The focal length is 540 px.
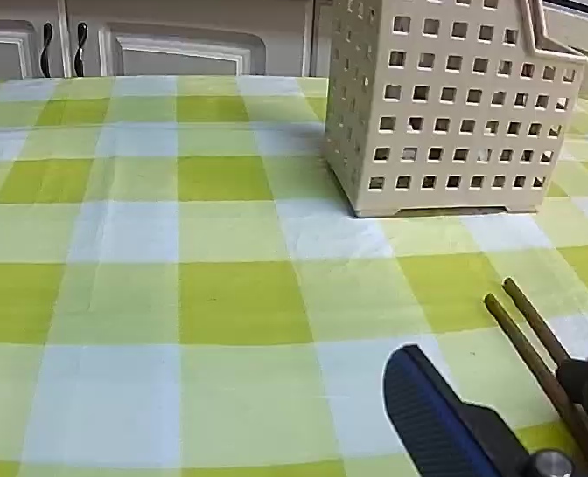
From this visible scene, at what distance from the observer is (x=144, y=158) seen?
34.5 cm

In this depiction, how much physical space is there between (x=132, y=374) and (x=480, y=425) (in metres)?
0.147

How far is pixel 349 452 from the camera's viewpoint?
0.185 meters

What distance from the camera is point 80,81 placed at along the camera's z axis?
461mm

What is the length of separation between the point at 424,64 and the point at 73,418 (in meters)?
0.232

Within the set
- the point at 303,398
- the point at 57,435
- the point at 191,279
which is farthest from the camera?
the point at 191,279

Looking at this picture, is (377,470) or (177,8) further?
(177,8)

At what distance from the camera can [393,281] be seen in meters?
0.268

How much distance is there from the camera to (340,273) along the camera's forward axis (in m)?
0.269

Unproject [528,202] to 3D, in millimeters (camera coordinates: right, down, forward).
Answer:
(156, -21, 332)

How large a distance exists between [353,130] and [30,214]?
0.190 meters

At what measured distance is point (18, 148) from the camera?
0.342 metres

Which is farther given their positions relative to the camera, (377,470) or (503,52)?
(503,52)

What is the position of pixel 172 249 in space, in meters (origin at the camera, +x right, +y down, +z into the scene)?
(-0.061, 0.006, 0.270)

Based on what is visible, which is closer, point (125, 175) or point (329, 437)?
point (329, 437)

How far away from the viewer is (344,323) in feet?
0.785

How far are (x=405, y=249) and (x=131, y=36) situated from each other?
0.602 meters

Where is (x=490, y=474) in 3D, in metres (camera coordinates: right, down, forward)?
(0.035, 0.039, 0.080)

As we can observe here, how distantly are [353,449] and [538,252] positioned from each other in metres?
0.184

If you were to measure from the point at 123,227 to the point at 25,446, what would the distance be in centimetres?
14.2

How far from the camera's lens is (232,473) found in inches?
6.77

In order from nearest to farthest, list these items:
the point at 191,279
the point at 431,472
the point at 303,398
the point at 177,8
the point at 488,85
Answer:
the point at 431,472 → the point at 303,398 → the point at 191,279 → the point at 488,85 → the point at 177,8

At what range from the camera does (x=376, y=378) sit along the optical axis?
8.48 inches
